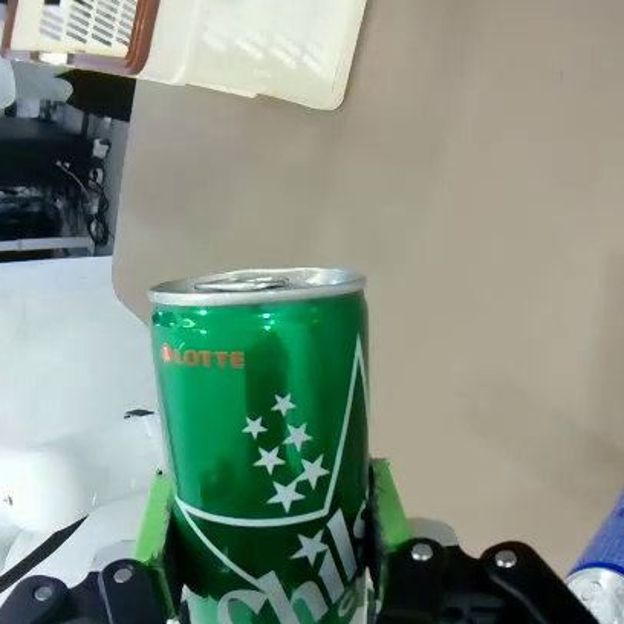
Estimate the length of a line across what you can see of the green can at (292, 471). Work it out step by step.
Physical span: about 4.3 cm
Edge pixels: (174, 475), (366, 469)
Span in the image = sqrt((366 - 174)^2 + (475 - 469)^2) = 192 px
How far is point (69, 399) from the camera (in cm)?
176.8
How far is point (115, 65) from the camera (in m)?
0.337
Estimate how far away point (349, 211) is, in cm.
47.0
